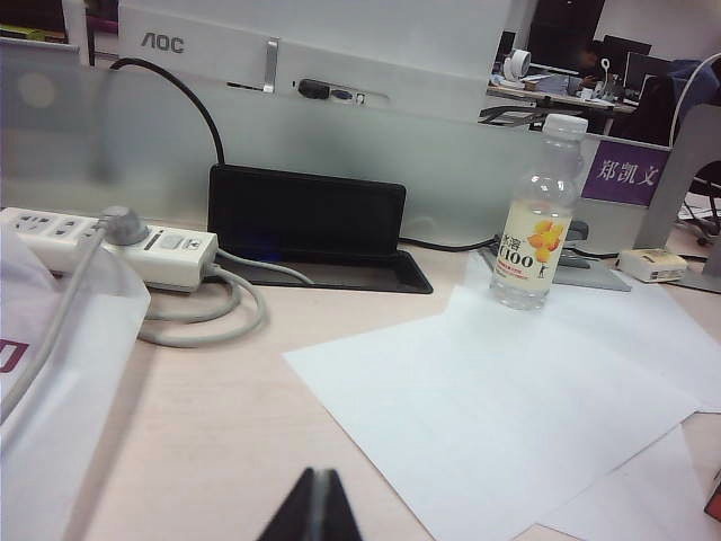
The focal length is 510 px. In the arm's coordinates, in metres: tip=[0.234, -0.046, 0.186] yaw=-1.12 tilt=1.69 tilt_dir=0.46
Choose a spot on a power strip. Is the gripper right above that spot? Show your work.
Power strip: at (167, 262)
Spot straight below the gripper: below the picture
Gap right in the picture ≈ -0.161 m
Gap up in the picture ≈ 0.351 m
Picture right, in the arm's axes = (cos(yaw), sin(yaw)) = (cos(-1.12), sin(-1.12)) = (0.436, -0.900)
Picture up, in the arm's axes = (-sin(yaw), cos(yaw)) = (0.900, 0.436)
Move = gap right × picture right + gap up × picture up = -0.161 × (0.436, -0.900) + 0.351 × (0.900, 0.436) = (0.246, 0.298) m
New position = tip + move = (0.234, -0.046) + (0.246, 0.298) = (0.480, 0.252) m
Length of the move = √(0.246² + 0.298²) = 0.386 m
Lined up (within 0.02 m)? 0.386 ≥ 0.02, so no
